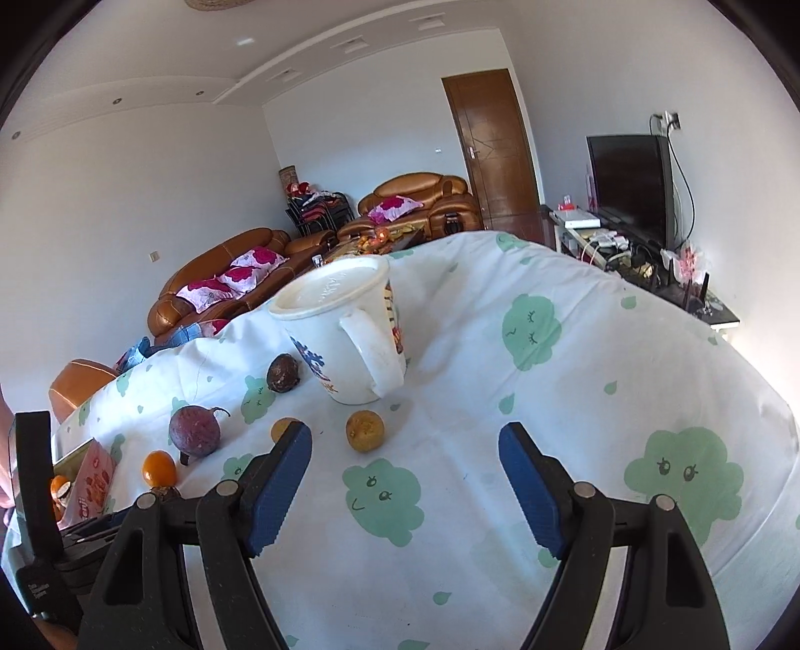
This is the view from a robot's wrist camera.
If this photo were mirrored horizontally, which would appear on the left, the purple fruit at (195,432) or the white mug? -> the white mug
Pushing the brown-yellow round fruit at (365,429) away from the purple fruit at (195,432): right or left, camera view? -> right
Compared with the brown-yellow round fruit at (365,429), is the white mug the object that calls for a narrower grip from the robot hand? -> no
